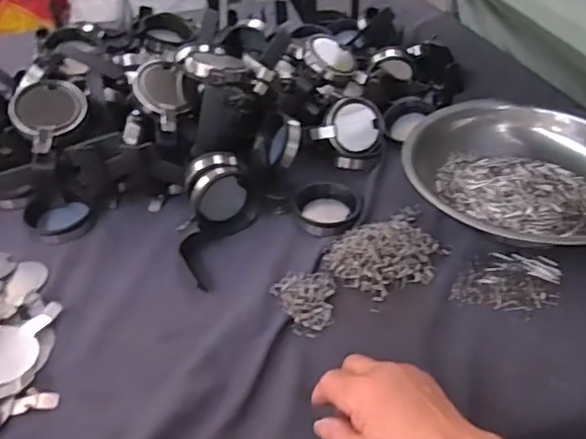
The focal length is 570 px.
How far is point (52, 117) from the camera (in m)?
0.595
